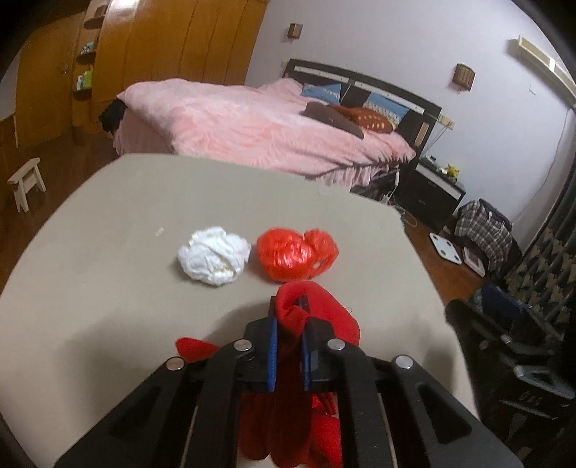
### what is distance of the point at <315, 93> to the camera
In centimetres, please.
182.0 cm

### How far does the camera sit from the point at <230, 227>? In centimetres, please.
25.2 cm

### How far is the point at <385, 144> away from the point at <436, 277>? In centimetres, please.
88.6 cm

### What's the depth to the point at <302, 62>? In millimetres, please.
2036 mm

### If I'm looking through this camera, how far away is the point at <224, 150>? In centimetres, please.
46.6 cm

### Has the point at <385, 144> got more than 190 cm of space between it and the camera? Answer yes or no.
no

